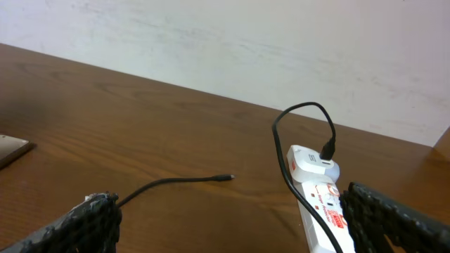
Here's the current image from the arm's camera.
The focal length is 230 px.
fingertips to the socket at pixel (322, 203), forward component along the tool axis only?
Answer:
6.5 in
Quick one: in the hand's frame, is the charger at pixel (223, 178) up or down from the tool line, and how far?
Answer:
Down 5.6 in
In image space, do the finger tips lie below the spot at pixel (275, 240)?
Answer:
No
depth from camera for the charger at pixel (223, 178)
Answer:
13.5 in
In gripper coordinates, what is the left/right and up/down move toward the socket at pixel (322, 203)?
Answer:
Right 5.3 in, down 6.0 in
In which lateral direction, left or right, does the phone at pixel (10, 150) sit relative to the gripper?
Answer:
Left
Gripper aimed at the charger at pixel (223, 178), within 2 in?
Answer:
No
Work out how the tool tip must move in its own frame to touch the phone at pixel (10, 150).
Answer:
Left 11.3 in, down 3.3 in, forward 7.4 in
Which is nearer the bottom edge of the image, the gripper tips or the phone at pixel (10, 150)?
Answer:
The gripper tips
